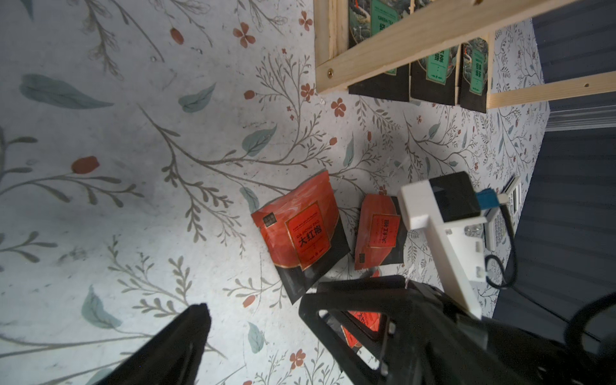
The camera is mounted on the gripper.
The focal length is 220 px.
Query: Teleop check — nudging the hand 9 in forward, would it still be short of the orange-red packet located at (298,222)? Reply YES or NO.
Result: NO
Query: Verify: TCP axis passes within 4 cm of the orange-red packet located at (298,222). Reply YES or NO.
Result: YES
